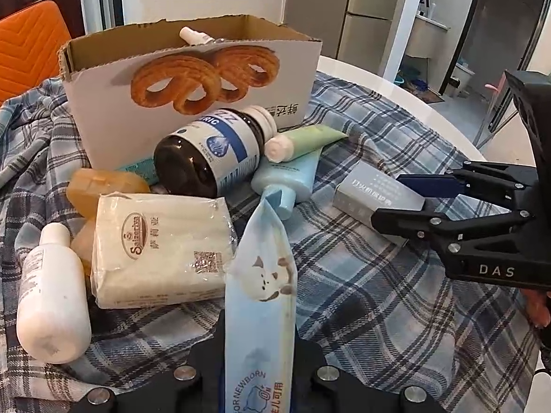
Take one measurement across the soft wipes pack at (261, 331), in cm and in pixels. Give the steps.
Actual size ≈ 2.0 cm
Opposite edges: (225, 330), (295, 333)
Size in the image = √((295 − 225)² + (333 − 330)²) = 70 px
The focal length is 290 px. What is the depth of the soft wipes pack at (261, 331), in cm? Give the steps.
Depth = focal length × actual size / size in the image = 290 × 2.0 / 70 = 8.3 cm
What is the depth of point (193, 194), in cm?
17.5
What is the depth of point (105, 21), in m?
1.897
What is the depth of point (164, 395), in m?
0.067
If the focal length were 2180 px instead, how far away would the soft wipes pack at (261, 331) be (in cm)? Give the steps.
Depth = focal length × actual size / size in the image = 2180 × 2.0 / 70 = 62.3 cm
